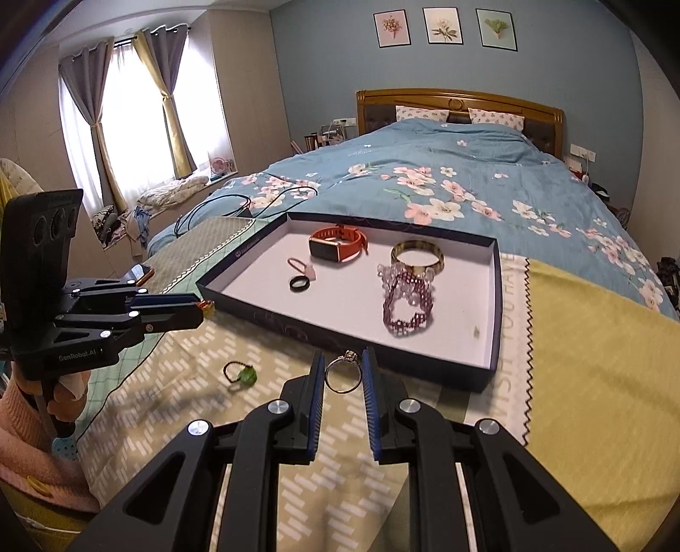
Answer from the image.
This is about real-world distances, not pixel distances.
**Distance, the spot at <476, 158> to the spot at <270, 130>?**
roughly 7.1 feet

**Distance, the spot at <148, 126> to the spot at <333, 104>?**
roughly 5.9 feet

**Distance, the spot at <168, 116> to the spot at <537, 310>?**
roughly 9.2 feet

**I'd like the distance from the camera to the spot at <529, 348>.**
The depth is 0.6 feet.

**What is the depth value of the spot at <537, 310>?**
0.7 feet or so.

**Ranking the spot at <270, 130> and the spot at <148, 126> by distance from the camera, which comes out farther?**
The spot at <270, 130> is the farther one.

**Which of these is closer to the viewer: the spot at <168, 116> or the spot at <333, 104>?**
the spot at <168, 116>

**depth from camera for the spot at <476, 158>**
3.5 feet or so.

